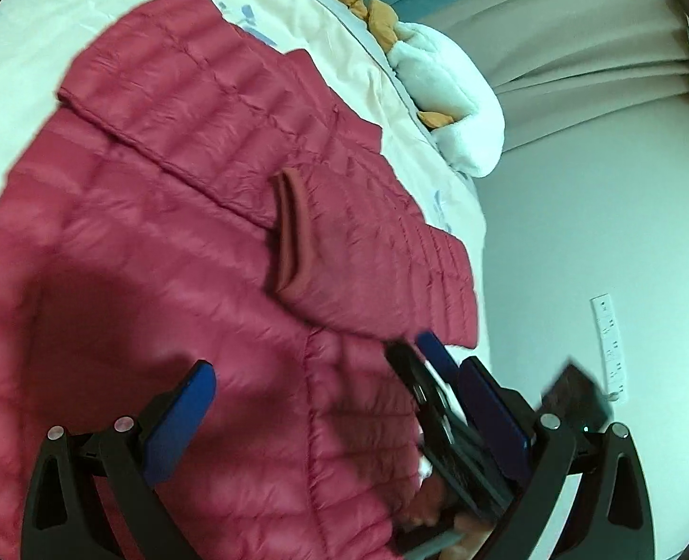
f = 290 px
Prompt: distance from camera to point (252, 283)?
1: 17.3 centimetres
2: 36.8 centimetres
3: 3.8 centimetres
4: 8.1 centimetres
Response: 1

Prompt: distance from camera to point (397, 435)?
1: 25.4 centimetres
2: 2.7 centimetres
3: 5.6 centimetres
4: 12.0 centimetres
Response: 1

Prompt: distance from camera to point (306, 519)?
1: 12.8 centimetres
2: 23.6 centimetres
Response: 1

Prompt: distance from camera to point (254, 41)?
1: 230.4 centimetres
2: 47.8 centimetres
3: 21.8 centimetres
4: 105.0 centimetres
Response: 3

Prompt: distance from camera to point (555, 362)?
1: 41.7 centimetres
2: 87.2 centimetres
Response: 2

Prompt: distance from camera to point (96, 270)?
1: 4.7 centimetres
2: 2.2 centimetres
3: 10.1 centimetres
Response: 3

